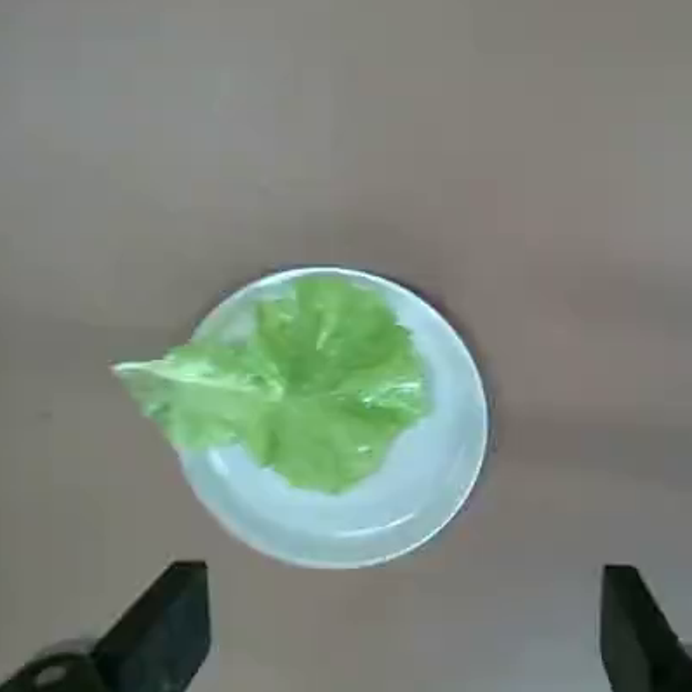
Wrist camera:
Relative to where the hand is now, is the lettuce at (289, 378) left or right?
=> I'd say left.
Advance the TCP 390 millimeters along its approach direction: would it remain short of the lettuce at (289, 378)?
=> No.
